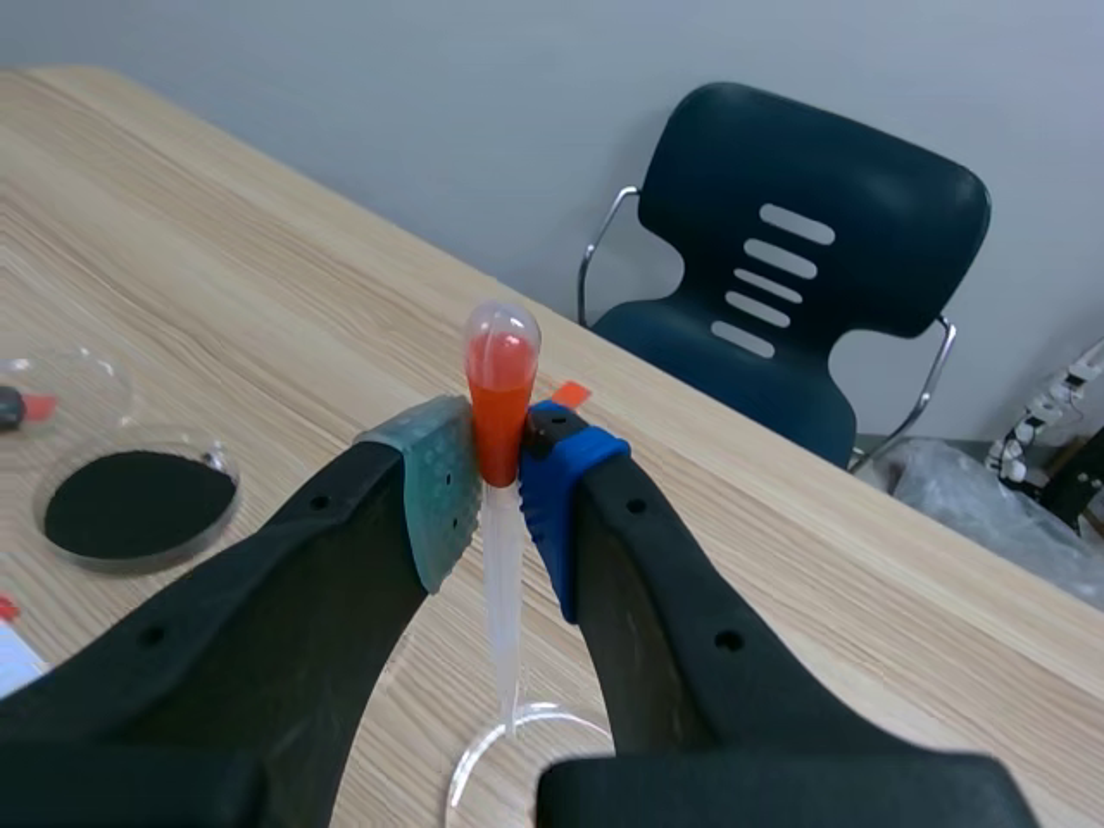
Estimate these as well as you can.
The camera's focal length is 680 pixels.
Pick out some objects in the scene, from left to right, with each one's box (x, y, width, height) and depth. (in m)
clear petri dish: [0, 347, 133, 124]; 0.382 m
orange tape piece: [22, 393, 35, 30]; 0.366 m
clear petri dish: [31, 426, 209, 148]; 0.340 m
black powder: [43, 450, 193, 111]; 0.328 m
clear petri dish: [443, 702, 171, 126]; 0.277 m
orange tape piece: [550, 381, 42, 30]; 0.467 m
dark green chair: [578, 83, 412, 384]; 0.953 m
clear plastic bag: [880, 440, 224, 169]; 1.417 m

